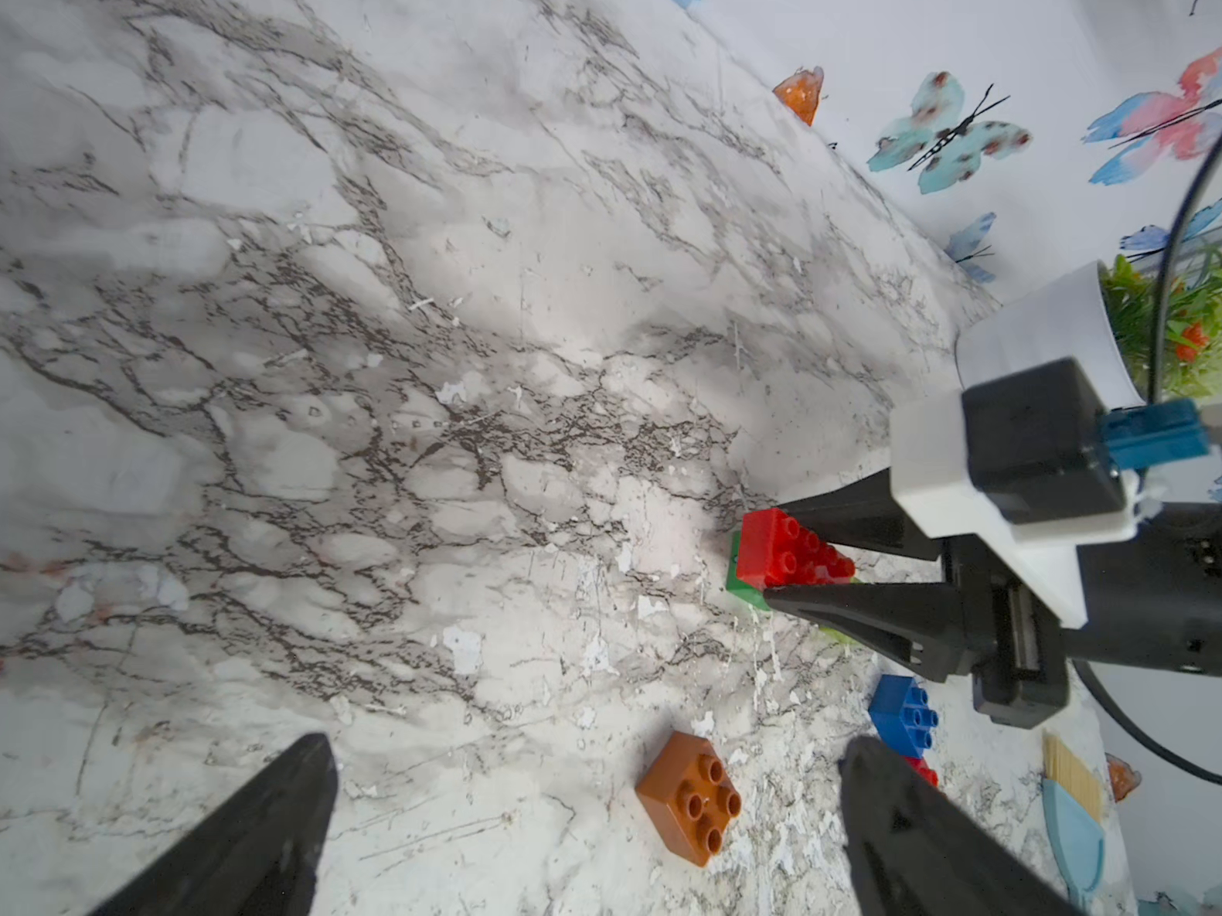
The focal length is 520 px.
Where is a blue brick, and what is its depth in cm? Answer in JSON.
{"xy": [904, 720], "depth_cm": 30.8}
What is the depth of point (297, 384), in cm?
17.7
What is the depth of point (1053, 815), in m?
0.434
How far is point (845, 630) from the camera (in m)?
0.214
